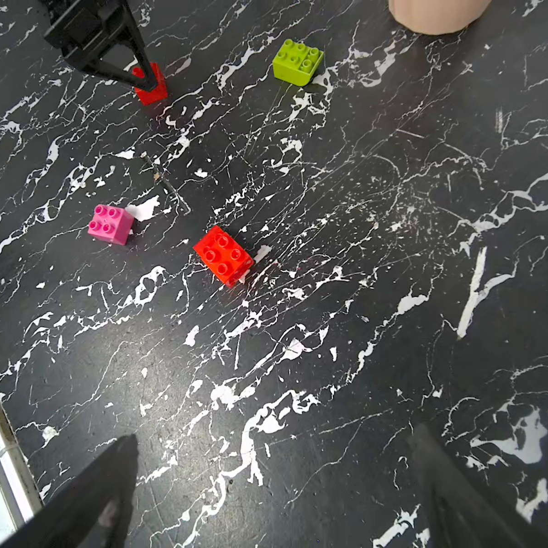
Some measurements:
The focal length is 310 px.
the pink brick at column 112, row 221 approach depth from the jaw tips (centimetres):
24.3
